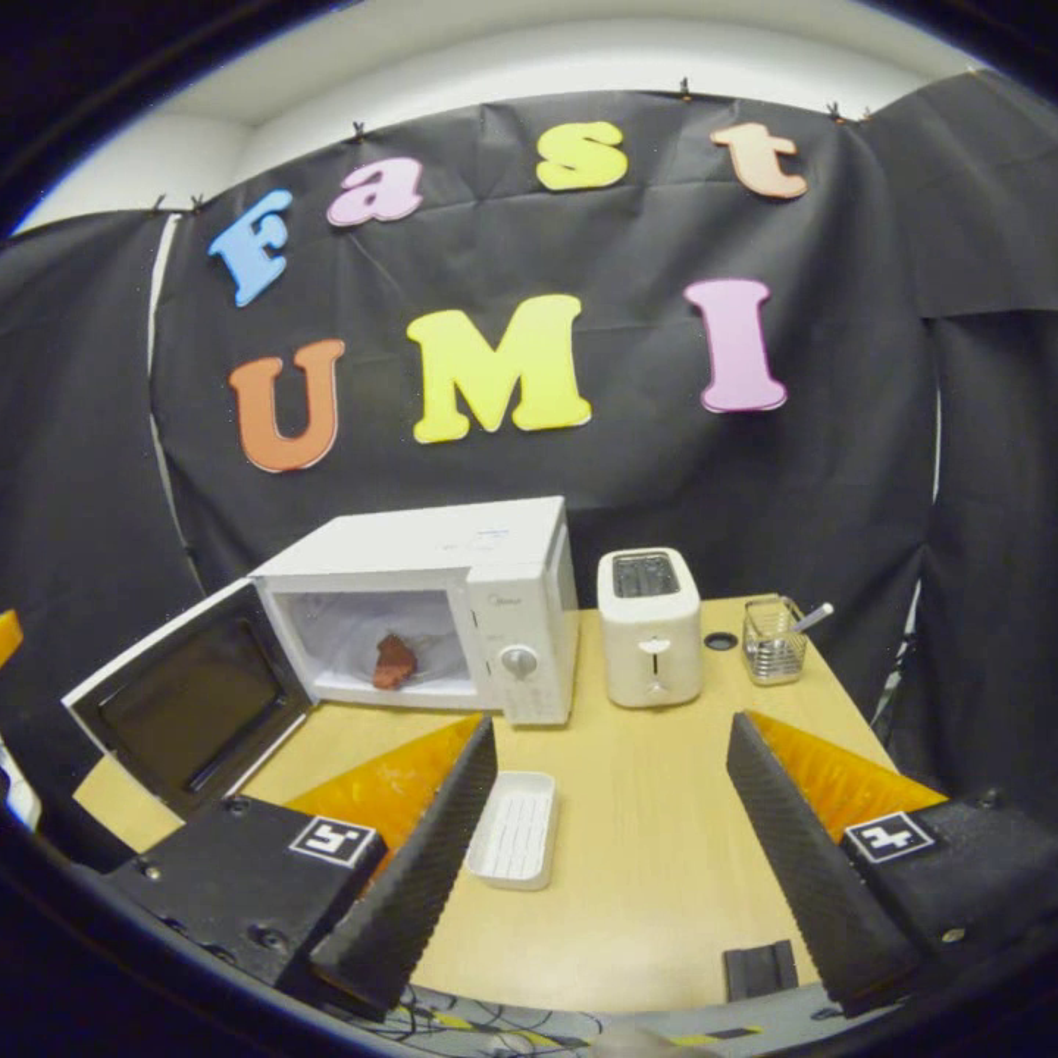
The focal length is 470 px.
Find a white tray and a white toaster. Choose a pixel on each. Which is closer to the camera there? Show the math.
White tray: pixel (512, 839), depth ≈ 35.6 cm
White toaster: pixel (642, 582), depth ≈ 60.1 cm
Depths: 35.6 < 60.1
Closer to the camera: white tray
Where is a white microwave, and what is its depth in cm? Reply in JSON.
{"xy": [447, 578], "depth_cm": 48.3}
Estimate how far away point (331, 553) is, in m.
0.567
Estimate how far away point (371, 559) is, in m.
0.532
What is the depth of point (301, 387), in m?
0.800
